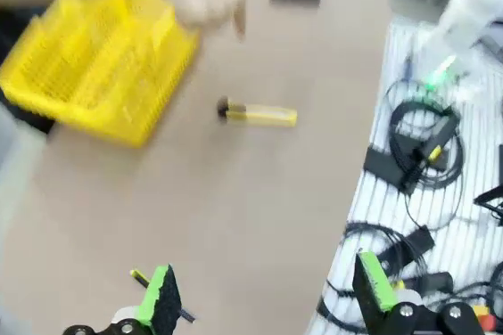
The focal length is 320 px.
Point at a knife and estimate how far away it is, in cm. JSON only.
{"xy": [259, 113], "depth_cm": 57.3}
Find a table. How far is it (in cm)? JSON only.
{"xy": [317, 154], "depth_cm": 55.1}
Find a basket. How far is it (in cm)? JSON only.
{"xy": [95, 60], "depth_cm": 61.6}
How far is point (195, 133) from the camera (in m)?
0.574
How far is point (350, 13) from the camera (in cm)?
66.4
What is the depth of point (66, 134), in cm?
58.6
